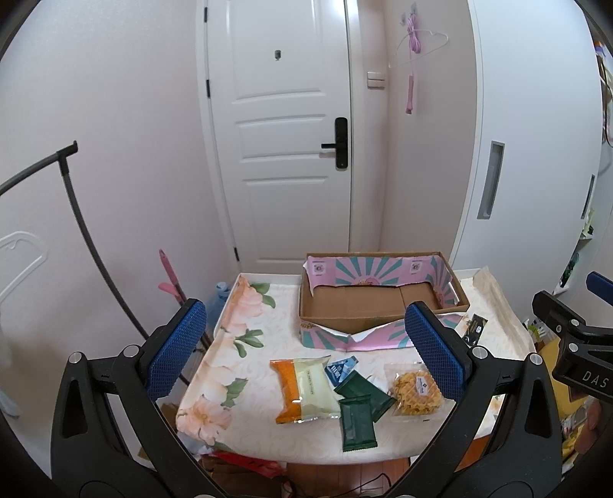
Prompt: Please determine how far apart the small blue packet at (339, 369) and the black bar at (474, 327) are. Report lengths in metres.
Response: My estimate is 0.315 metres.

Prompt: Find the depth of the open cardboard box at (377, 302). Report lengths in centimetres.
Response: 49.9 centimetres from the camera.

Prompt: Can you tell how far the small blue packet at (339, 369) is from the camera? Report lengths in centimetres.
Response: Roughly 35.6 centimetres.

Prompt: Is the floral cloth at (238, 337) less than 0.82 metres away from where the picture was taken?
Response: yes

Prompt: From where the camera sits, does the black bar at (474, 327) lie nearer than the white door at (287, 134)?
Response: yes

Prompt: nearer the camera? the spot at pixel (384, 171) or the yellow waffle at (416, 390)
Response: Should be the yellow waffle at (416, 390).

